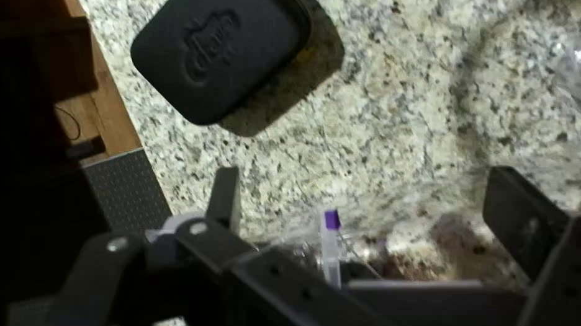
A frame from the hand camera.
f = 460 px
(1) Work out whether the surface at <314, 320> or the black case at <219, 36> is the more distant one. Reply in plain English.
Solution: I think the black case at <219, 36>.
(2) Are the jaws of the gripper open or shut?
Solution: Open
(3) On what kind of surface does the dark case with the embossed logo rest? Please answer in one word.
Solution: Countertop
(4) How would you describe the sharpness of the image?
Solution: Somewhat blurry
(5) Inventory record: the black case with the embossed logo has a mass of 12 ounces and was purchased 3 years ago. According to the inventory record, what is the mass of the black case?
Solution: 12 ounces
